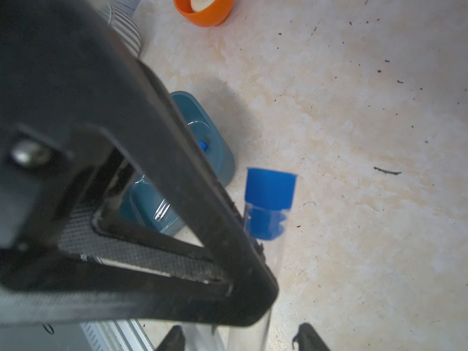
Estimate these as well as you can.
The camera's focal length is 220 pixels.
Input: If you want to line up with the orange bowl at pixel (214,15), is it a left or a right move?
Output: Pretty sure it's left.
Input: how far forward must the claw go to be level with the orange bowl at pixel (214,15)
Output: That'd be 371 millimetres.
